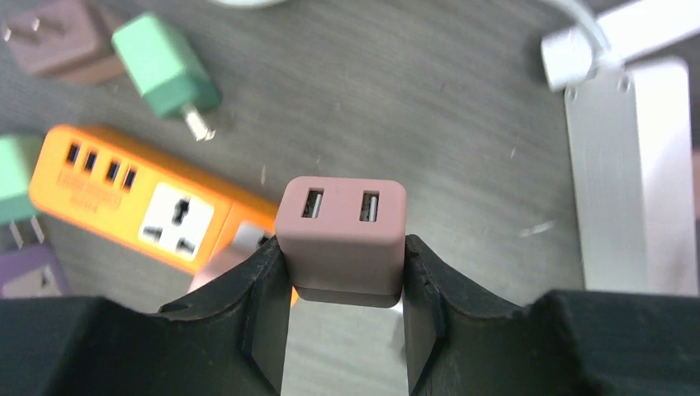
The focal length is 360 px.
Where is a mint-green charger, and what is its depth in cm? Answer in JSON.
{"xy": [166, 66], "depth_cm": 17.3}
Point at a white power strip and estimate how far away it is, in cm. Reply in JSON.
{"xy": [631, 165], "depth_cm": 19.0}
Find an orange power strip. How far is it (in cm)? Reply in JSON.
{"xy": [124, 193], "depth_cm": 19.3}
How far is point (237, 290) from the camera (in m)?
0.085
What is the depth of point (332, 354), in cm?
25.2
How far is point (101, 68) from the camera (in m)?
0.188
